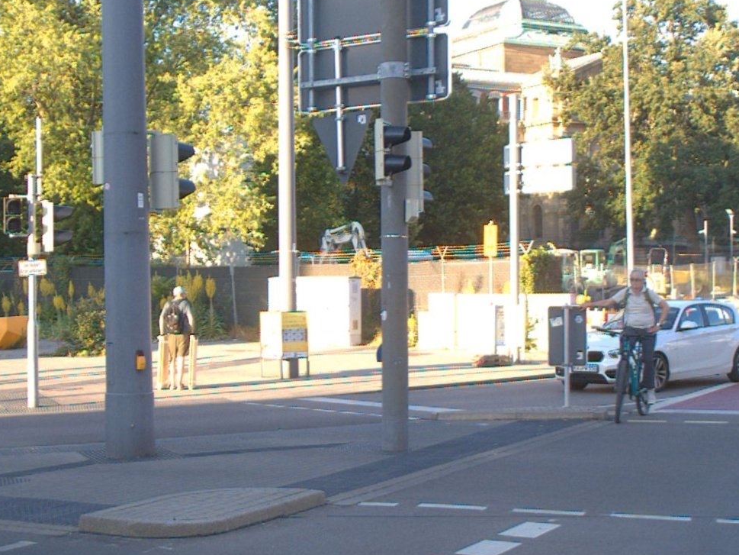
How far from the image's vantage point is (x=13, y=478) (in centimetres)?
1100

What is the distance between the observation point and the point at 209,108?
54.8m

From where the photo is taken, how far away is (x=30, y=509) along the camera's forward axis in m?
9.16

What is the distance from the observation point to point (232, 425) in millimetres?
15689

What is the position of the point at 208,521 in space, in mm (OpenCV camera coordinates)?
(-1066, 1533, 8070)

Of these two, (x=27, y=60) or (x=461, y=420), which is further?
(x=27, y=60)

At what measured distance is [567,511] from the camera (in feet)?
29.2

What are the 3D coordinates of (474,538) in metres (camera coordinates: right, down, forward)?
(0.67, 1.59, 7.91)

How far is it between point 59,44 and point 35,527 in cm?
4586

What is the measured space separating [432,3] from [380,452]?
4390 mm

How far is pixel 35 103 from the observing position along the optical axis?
184 feet

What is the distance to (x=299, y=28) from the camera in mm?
13543

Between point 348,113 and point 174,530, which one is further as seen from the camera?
point 348,113

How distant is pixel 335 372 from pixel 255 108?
95.5ft

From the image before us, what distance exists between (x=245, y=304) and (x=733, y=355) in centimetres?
1993

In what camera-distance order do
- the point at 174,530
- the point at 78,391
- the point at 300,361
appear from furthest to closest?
the point at 300,361, the point at 78,391, the point at 174,530

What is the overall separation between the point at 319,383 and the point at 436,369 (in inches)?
138

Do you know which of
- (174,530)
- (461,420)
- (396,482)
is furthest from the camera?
(461,420)

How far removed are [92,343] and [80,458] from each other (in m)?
21.0

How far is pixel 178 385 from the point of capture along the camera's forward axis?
22285 millimetres

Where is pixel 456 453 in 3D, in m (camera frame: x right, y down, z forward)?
(0.86, 1.65, 12.20)

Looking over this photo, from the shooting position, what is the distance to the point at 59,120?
56.1 meters

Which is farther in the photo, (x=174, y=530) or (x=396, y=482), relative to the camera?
(x=396, y=482)
